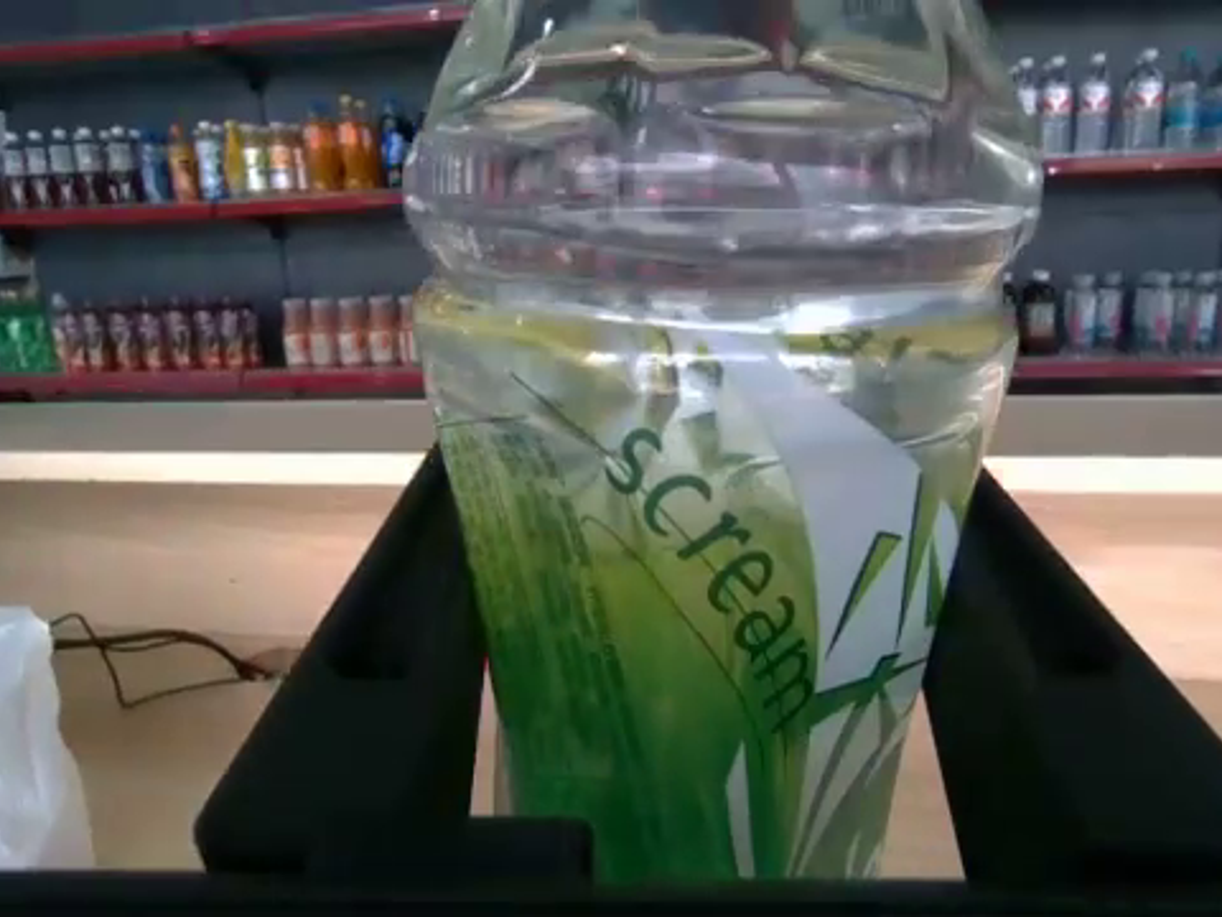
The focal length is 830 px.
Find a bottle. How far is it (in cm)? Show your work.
Pixel: (1090, 138)
Endpoints: (1093, 54), (1093, 154)
Size in the image = 154 - 54 = 100 px
True size ~ 21.7 cm
Distance from the camera = focal length * true size / size in the image = 830 * 21.7 / 100 = 180.1 cm
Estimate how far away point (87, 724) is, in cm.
52.4
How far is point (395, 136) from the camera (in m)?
2.029
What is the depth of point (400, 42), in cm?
202.2
